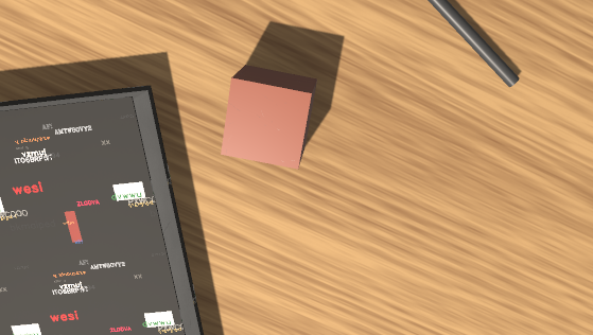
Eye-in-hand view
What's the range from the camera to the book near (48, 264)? approx. 31cm
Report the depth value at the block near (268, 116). approx. 27cm
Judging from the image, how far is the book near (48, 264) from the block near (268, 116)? approx. 13cm
